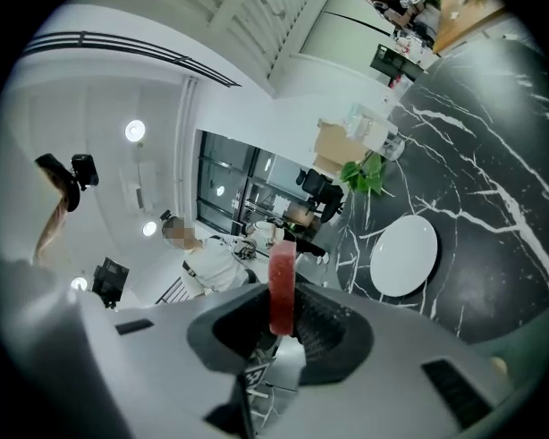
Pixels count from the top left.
[request] How far is pixel (266, 213) from me, looking through this camera? Report lengths in m.
[reply] about 4.10 metres
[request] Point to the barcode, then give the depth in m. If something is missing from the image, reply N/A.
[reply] N/A
[request] How far apart are pixel (221, 106) and the plate near (404, 255) in real space, point to point? Report lengths in m. If something is missing from the image, reply N/A.
[reply] about 4.30 metres
